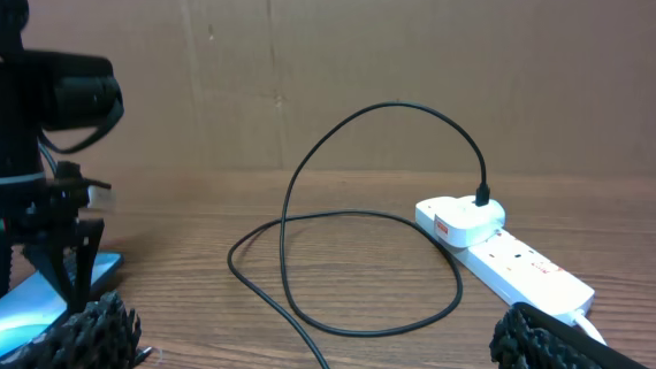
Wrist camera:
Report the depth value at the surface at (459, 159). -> Roughly 0.604 metres.
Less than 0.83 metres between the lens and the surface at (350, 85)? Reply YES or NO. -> YES.
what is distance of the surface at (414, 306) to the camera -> Roughly 0.345 metres.
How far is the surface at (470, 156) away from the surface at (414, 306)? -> Roughly 0.334 metres.
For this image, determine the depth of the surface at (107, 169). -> Roughly 0.690 metres.
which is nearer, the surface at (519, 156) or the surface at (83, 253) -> The surface at (83, 253).
